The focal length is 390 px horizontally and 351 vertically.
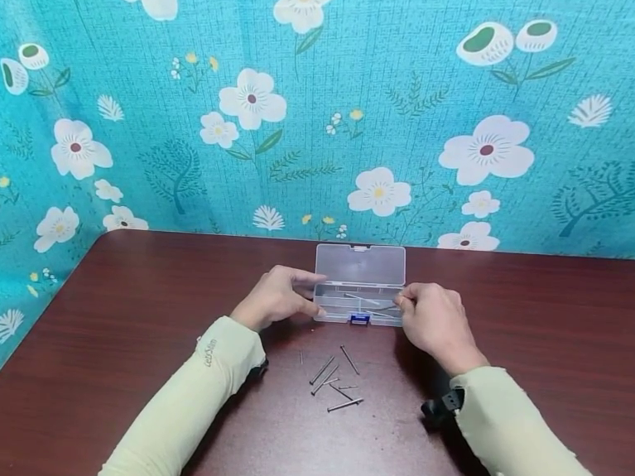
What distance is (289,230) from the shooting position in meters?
0.710

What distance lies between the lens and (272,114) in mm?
542

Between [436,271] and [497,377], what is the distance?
0.986 feet

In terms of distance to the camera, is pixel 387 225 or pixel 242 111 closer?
pixel 242 111

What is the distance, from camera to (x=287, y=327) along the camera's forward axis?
0.577 m

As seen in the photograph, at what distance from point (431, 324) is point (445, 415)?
10.7cm

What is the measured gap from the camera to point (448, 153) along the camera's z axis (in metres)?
0.578

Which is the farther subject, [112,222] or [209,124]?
[112,222]

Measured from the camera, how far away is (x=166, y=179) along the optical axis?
25.44 inches

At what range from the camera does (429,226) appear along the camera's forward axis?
26.58 inches

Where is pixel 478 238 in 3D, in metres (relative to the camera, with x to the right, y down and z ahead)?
(0.264, 0.002, 0.693)

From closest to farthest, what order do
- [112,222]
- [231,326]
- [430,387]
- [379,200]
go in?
[231,326] → [430,387] → [379,200] → [112,222]

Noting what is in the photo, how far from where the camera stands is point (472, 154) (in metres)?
0.582

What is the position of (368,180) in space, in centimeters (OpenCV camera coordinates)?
(7.5, -9.6, 61.6)

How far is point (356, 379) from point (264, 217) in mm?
336

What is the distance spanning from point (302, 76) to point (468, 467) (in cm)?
54.1

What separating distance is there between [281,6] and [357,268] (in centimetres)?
39.6

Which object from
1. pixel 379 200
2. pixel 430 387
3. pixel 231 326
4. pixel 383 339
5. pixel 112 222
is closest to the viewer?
pixel 231 326

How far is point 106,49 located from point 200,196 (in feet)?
0.886

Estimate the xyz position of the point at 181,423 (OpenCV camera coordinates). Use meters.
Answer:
(-0.134, 0.205, 0.365)

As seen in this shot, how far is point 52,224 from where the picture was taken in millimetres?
561

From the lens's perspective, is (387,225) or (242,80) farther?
(387,225)

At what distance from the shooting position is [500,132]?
55.9 cm
